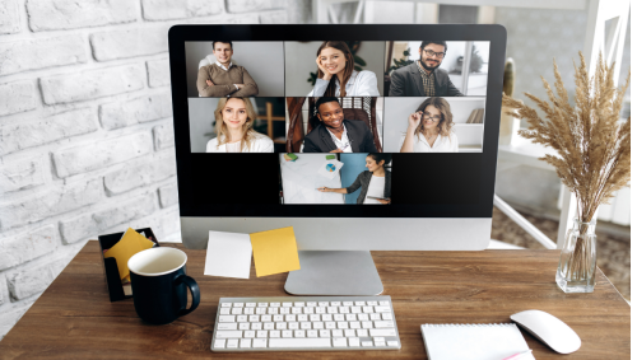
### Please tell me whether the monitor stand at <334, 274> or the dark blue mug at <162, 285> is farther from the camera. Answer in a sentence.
Of the monitor stand at <334, 274> and the dark blue mug at <162, 285>, the more distant from the viewpoint is the monitor stand.

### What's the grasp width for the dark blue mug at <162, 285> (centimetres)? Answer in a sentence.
The estimated width of the dark blue mug at <162, 285> is 11.5 centimetres.

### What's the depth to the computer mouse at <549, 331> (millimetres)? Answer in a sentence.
Seen from the camera, the computer mouse at <549, 331> lies at a depth of 932 millimetres.

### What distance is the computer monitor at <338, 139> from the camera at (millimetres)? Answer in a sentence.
From the viewpoint of this photo, the computer monitor at <338, 139> is 1013 millimetres away.

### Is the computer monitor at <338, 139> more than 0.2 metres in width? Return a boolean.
True

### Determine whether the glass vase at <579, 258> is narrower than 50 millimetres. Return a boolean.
False

